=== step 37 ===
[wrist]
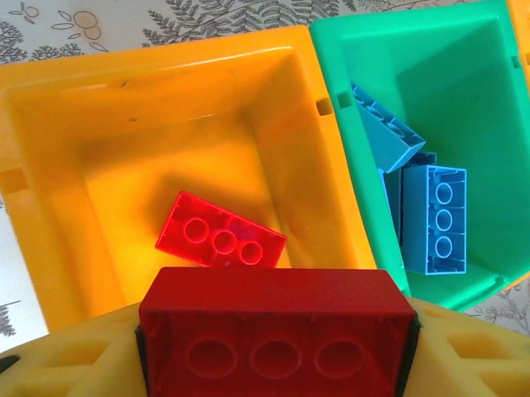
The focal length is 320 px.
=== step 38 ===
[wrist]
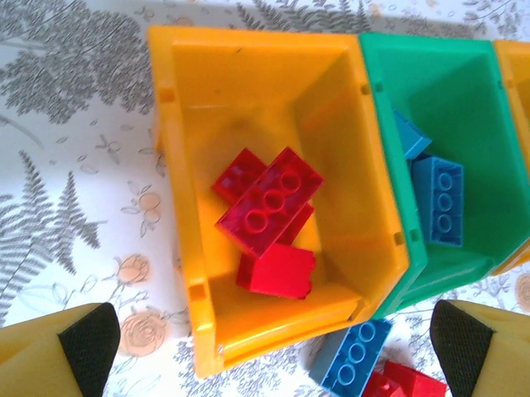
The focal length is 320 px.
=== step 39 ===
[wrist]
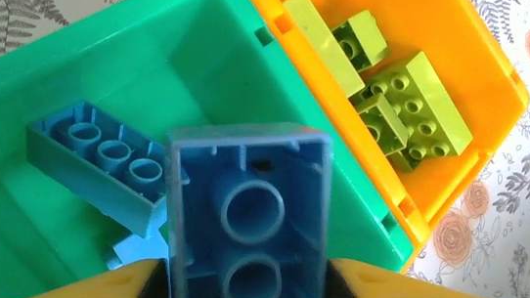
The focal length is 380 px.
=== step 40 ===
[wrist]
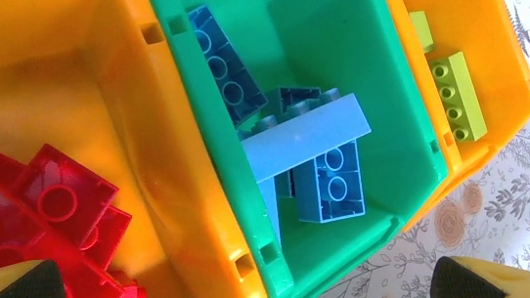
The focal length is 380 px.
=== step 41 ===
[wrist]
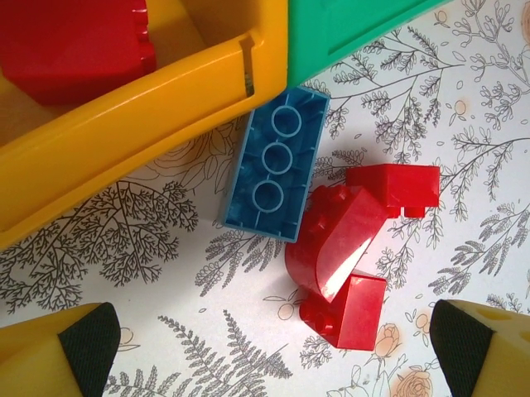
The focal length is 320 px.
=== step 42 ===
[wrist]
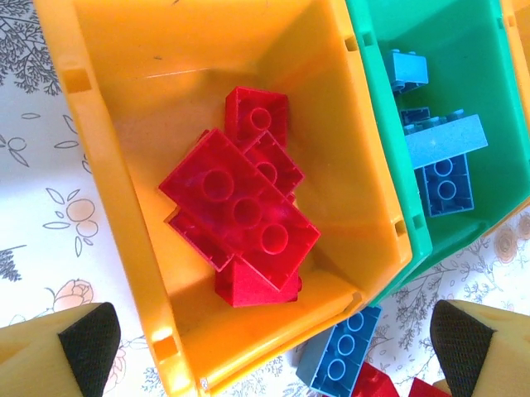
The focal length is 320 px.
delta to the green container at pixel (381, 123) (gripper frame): Right 5.1 cm, then up 3.8 cm, then forward 8.1 cm
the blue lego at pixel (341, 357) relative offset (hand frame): Right 4.5 cm, then down 11.1 cm, then forward 7.3 cm
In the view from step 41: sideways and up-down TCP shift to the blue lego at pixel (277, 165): Right 0.2 cm, then up 2.5 cm
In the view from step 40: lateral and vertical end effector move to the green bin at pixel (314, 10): Right 4.1 cm, then up 4.2 cm
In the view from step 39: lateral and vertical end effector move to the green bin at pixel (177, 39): Left 3.0 cm, then up 3.6 cm
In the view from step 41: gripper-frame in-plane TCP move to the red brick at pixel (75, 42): Left 6.0 cm, then up 7.2 cm
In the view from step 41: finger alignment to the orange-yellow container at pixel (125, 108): Left 4.4 cm, then up 5.5 cm
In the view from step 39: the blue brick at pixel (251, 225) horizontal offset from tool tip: Right 0.1 cm
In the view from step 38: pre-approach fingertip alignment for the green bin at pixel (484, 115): Right 15.9 cm, then up 2.4 cm
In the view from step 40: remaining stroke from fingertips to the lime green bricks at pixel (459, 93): 18.4 cm
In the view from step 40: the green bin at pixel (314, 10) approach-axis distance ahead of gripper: 16.0 cm
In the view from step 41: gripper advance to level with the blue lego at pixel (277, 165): 5.9 cm
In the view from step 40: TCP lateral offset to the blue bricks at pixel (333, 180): Right 4.9 cm
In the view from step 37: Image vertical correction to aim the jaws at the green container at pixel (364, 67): Up
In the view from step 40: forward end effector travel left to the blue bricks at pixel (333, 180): 10.6 cm
